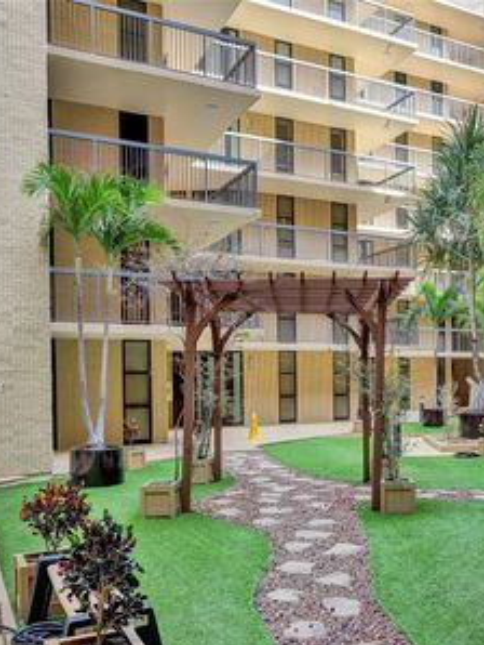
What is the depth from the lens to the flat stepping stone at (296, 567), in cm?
614.5
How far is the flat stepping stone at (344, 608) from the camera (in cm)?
507.8
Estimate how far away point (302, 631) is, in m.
4.605
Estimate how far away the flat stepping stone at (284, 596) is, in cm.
534.8
